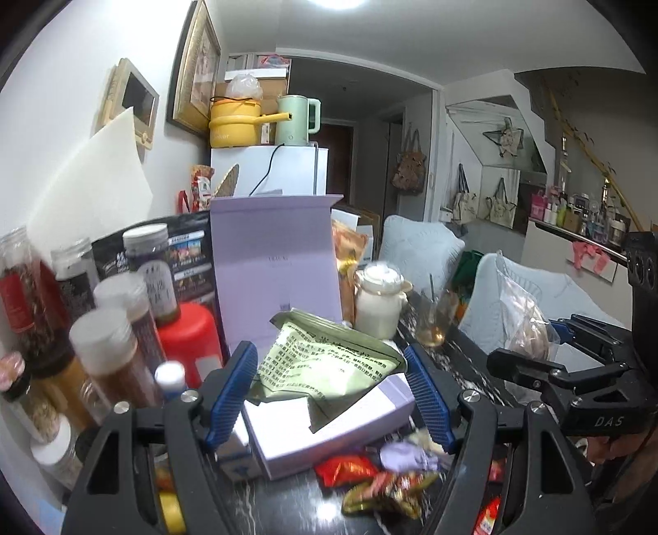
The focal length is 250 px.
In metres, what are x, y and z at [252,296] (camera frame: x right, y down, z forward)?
(-0.126, 0.030, 0.410)

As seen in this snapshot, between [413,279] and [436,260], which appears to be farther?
[413,279]

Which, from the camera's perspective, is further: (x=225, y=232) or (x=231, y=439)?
(x=225, y=232)

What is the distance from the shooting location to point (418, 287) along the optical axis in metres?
0.806

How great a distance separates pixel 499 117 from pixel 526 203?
37.35 inches

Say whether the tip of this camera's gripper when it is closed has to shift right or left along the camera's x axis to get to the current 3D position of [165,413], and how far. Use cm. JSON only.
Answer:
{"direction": "left", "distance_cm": 5.1}

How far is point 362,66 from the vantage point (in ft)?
4.478

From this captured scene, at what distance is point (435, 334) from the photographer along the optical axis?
50.2 cm

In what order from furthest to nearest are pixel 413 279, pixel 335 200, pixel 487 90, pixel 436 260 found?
pixel 487 90 → pixel 413 279 → pixel 436 260 → pixel 335 200

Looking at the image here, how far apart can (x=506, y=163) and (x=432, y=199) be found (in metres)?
1.123

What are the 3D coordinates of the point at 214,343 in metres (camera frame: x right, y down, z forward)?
(-0.147, 0.084, 0.298)

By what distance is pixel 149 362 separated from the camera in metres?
0.199

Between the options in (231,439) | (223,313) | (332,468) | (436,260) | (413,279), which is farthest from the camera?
(413,279)

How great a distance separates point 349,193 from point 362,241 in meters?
3.743

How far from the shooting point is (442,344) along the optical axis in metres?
0.515

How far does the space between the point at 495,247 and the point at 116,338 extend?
8.675 feet

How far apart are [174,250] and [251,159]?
0.764 meters

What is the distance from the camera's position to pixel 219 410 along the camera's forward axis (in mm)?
71

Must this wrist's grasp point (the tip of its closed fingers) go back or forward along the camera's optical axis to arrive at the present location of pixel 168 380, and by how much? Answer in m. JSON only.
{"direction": "forward", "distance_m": 0.068}

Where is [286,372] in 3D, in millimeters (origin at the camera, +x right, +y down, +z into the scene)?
(-18, 40, 102)

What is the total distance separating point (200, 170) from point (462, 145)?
2137mm

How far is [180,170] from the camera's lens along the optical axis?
0.743 m

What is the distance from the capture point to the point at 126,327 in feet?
0.486

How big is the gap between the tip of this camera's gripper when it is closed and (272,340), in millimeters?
321

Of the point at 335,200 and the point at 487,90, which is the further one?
the point at 487,90

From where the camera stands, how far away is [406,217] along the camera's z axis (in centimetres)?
245.5

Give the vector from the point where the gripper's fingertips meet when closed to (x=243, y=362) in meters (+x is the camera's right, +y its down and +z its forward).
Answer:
(-0.036, 0.001, -0.030)
